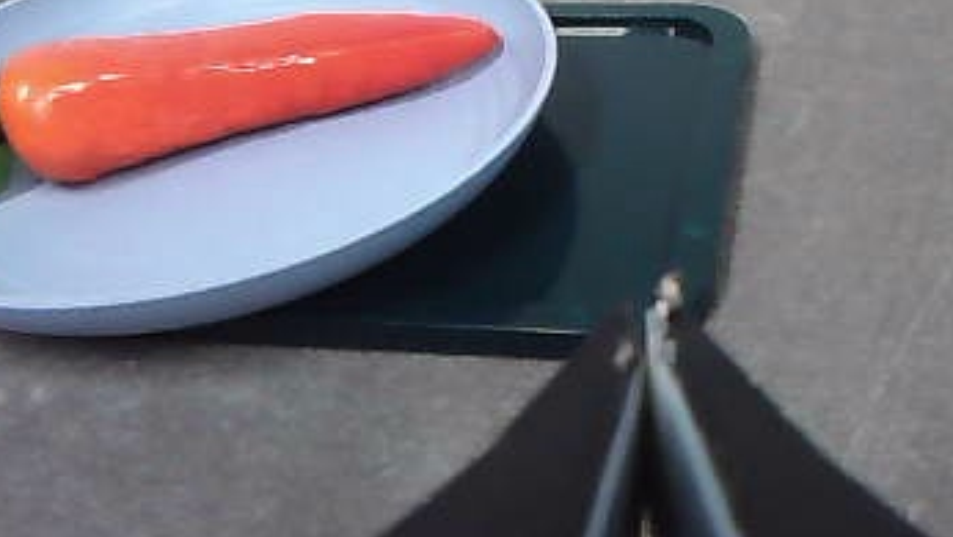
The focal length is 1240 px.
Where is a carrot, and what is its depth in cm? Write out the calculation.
Location: (89, 108)
Endpoints: (2, 118), (462, 68)
Size in pixels = sqrt((462 - 2)^2 + (118 - 68)^2) = 463 px
Real size: about 12.7 cm
Distance from the camera = focal length * real size / size in pixels = 1240 * 12.7 / 463 = 34.0 cm
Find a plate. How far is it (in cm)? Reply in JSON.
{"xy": [229, 227], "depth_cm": 33.6}
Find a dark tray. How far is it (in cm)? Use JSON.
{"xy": [615, 196], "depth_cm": 34.7}
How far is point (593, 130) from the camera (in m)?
0.38
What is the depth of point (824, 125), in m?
0.38
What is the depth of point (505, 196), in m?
0.35
